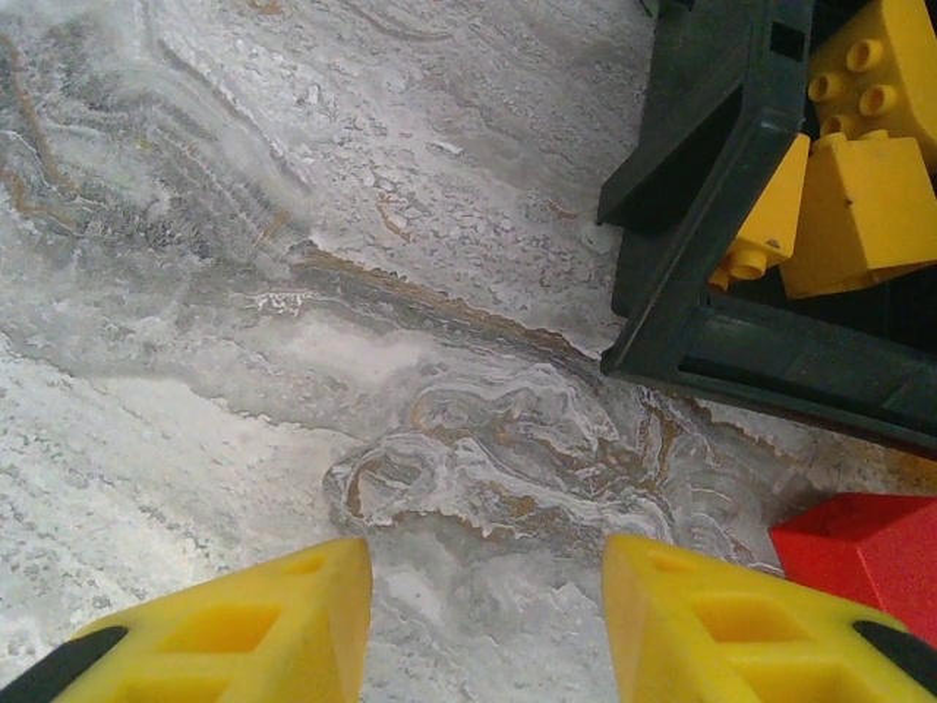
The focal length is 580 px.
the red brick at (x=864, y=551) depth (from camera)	14.3 cm
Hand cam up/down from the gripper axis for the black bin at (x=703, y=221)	Up
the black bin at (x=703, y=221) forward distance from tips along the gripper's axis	4.6 cm
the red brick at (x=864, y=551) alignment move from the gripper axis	9.6 cm to the right and 3.6 cm down
